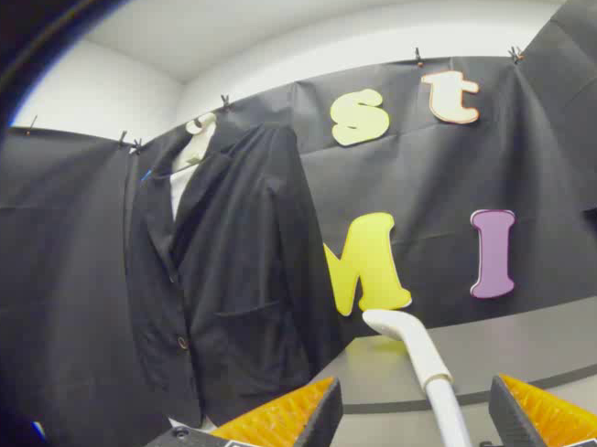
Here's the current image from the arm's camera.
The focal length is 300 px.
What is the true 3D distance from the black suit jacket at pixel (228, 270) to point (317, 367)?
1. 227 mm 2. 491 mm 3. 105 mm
1
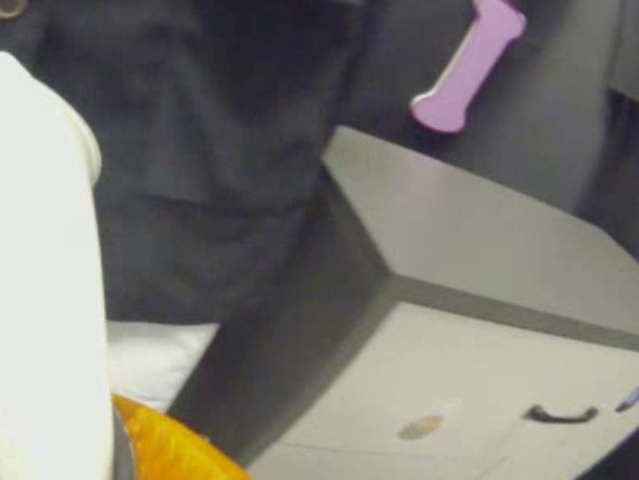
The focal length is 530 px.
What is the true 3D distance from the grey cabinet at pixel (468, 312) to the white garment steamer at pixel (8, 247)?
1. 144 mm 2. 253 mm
2
